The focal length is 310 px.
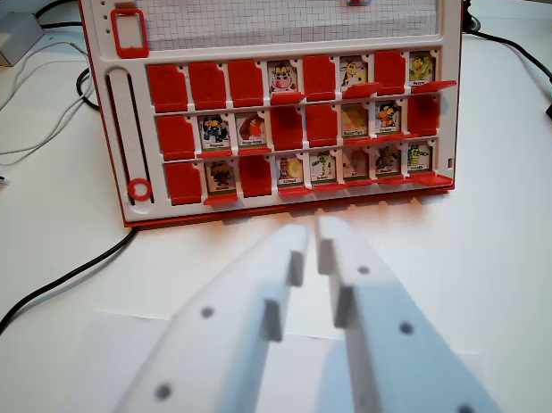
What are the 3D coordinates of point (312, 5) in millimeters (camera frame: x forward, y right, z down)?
(247, 29, -164)

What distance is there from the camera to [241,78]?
25.2 cm

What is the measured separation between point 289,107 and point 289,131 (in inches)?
0.80

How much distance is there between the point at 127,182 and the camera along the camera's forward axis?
264 millimetres

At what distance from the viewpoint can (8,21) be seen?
0.40 m

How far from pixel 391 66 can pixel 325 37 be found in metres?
0.06

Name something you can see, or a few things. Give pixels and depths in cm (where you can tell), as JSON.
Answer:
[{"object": "grey box", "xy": [11, 37], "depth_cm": 38.5}, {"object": "white sheet", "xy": [118, 349], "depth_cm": 23.1}, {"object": "black cable", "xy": [54, 284]}]

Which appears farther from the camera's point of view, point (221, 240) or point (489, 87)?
point (489, 87)

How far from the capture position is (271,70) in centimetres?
25.9

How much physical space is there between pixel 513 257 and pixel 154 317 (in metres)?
0.30

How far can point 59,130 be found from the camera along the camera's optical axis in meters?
0.34

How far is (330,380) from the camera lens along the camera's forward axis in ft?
0.73

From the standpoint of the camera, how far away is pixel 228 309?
6.6 cm

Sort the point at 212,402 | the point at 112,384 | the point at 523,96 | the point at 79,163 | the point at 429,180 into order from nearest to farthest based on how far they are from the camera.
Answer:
the point at 212,402, the point at 112,384, the point at 429,180, the point at 79,163, the point at 523,96

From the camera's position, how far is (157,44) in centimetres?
24.2

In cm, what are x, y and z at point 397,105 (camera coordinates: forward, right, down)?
(27.8, 11.0, -9.2)

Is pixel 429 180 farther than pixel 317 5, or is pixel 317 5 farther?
pixel 429 180

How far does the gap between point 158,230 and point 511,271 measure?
308mm
